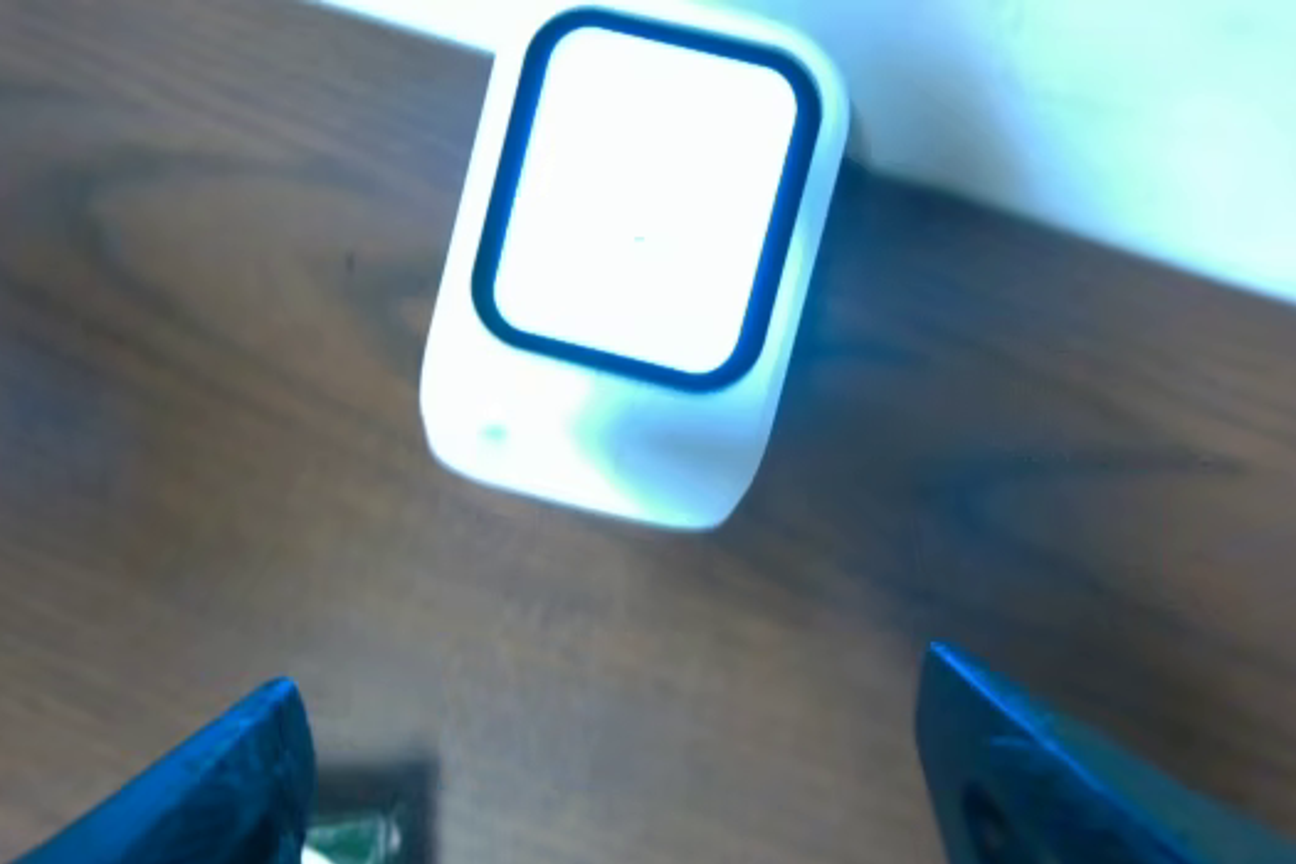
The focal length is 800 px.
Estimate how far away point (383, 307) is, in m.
0.267
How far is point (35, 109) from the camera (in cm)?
28.2
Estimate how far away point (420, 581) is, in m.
0.244
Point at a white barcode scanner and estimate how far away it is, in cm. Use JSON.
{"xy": [662, 122], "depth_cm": 19.4}
